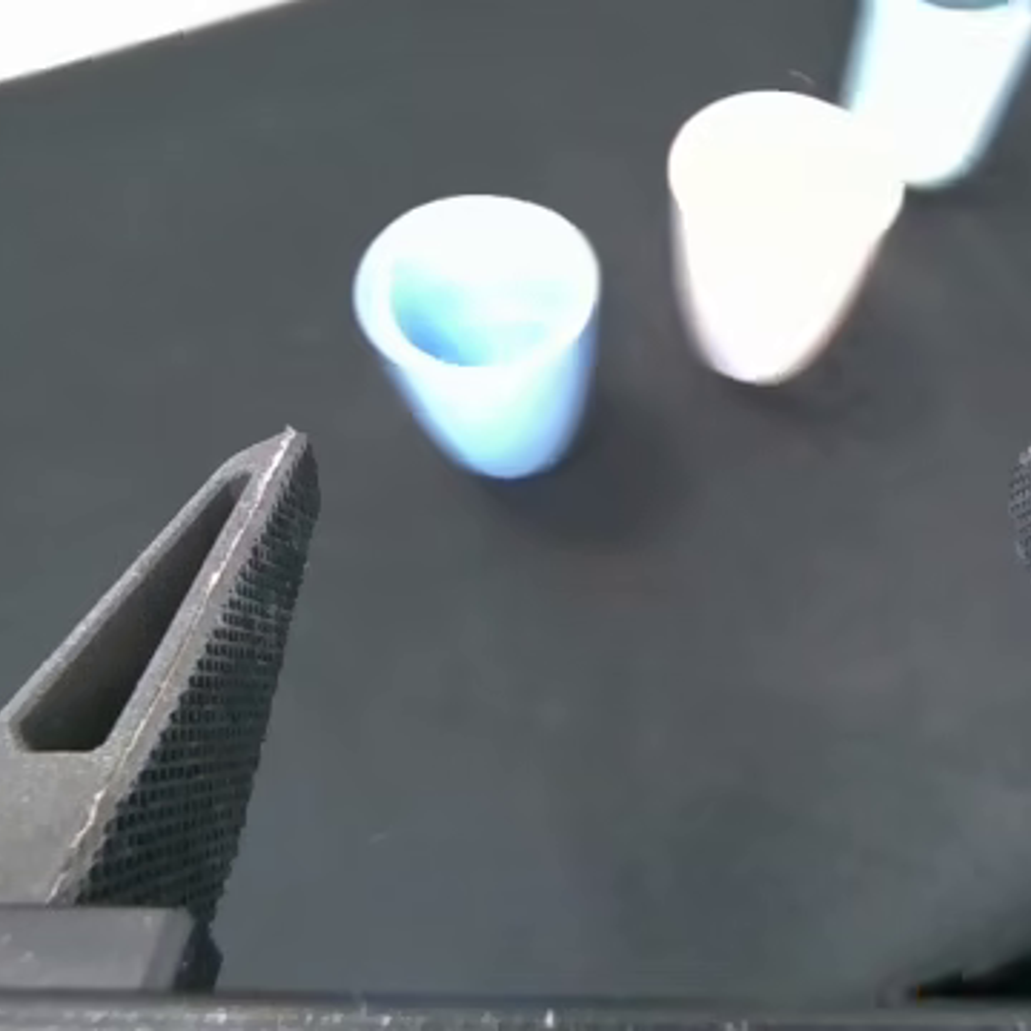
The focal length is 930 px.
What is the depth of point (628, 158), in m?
0.483
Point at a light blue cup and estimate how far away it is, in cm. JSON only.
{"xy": [476, 282], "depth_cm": 36.6}
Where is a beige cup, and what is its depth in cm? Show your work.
Location: (783, 173)
Edge pixels: (698, 352), (824, 100)
Apparent size = √((824 - 698)² + (352 - 100)²) = 282 px
Real size ≈ 11.5 cm
Depth = focal length × real size / apparent size = 930 × 11.5 / 282 = 37.9 cm
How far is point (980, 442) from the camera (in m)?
0.399
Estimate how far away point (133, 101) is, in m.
0.529
